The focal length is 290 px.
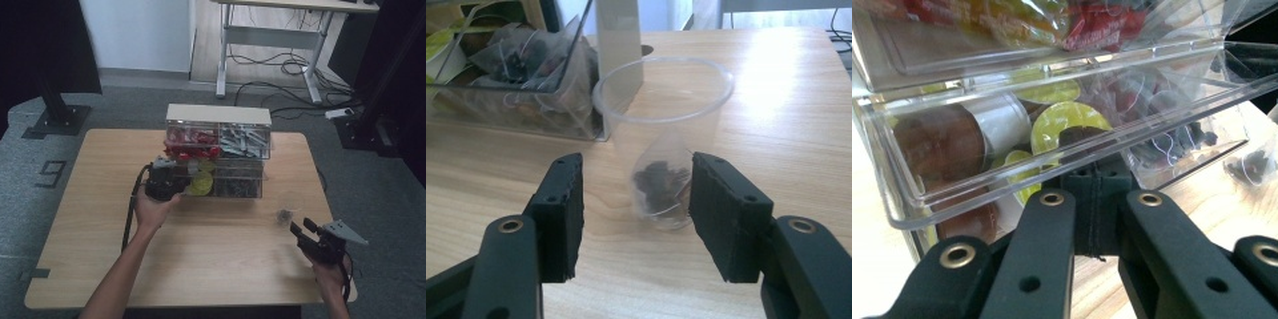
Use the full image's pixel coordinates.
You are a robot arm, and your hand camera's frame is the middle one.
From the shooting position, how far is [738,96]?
1.021 ft

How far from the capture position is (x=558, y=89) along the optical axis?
0.655 ft

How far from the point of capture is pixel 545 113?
0.244 m

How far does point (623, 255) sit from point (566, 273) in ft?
0.366

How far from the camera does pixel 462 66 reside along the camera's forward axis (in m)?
0.264

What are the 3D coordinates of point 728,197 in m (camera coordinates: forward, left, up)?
(0.080, -0.024, -0.010)

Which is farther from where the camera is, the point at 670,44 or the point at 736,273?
the point at 670,44

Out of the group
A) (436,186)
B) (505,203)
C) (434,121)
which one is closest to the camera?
(505,203)

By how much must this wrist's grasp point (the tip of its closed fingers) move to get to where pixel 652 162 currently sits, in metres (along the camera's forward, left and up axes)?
(0.040, -0.008, 0.005)

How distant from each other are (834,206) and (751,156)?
0.065 meters

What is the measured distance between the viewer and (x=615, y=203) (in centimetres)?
21.5

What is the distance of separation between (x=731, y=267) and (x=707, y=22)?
249.4 centimetres

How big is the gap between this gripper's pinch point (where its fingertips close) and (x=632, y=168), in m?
0.052

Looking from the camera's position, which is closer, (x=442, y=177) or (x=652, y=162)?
(x=652, y=162)

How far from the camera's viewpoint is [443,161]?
0.273 meters

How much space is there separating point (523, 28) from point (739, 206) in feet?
0.980

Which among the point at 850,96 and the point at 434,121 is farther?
the point at 434,121

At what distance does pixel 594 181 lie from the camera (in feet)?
0.769

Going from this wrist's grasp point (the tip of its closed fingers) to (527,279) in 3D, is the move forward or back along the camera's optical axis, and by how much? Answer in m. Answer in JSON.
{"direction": "back", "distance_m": 0.062}

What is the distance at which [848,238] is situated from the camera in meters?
0.182

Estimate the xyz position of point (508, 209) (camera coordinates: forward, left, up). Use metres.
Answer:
(0.220, 0.104, -0.039)

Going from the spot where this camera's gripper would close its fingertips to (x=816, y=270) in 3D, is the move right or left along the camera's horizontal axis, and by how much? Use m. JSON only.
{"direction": "right", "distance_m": 0.035}

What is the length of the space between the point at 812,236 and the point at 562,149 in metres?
0.233

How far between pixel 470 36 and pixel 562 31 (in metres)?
0.091

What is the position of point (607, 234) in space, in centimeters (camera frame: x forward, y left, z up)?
(19.6, 2.2, -5.1)

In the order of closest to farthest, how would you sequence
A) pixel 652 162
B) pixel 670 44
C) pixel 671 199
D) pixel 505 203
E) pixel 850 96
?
pixel 652 162, pixel 671 199, pixel 505 203, pixel 850 96, pixel 670 44

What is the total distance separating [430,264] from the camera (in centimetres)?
18.8
